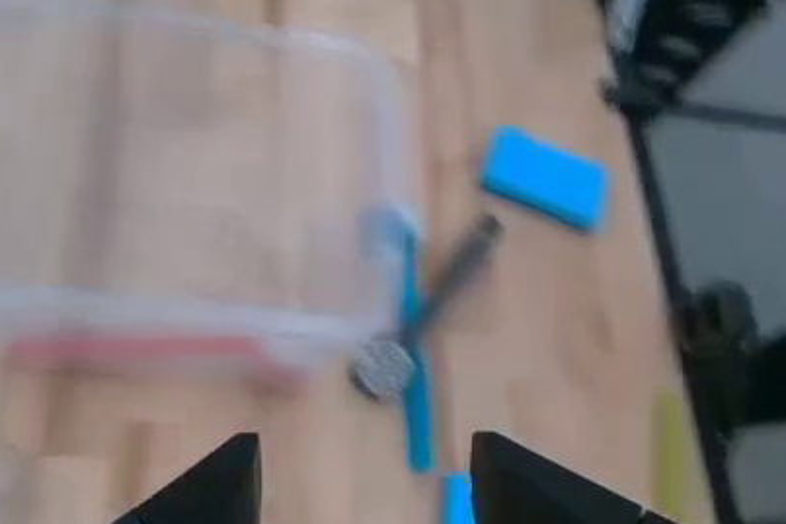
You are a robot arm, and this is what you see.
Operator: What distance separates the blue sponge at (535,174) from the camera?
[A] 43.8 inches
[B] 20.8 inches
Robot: B
